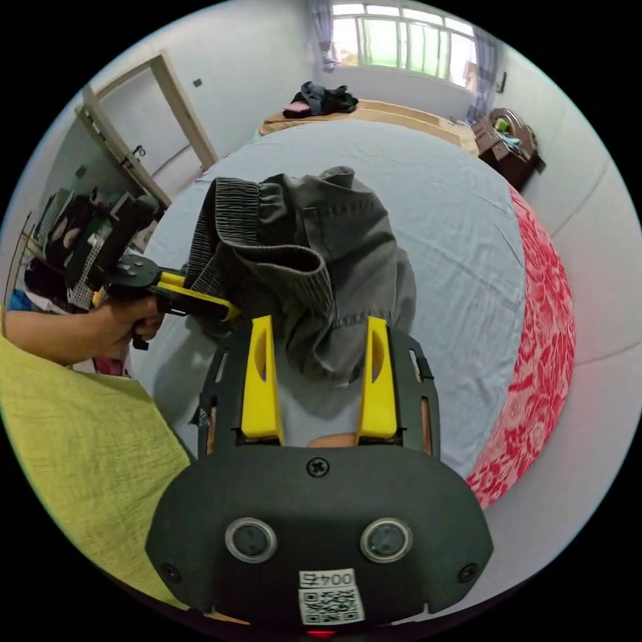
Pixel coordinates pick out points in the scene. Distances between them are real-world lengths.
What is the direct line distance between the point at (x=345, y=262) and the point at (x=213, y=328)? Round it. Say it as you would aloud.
fourteen inches
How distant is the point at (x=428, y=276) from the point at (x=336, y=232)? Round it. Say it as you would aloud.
twelve inches
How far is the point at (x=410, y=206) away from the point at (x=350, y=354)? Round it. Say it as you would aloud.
twenty-two inches
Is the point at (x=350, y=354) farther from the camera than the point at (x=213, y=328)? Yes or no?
no
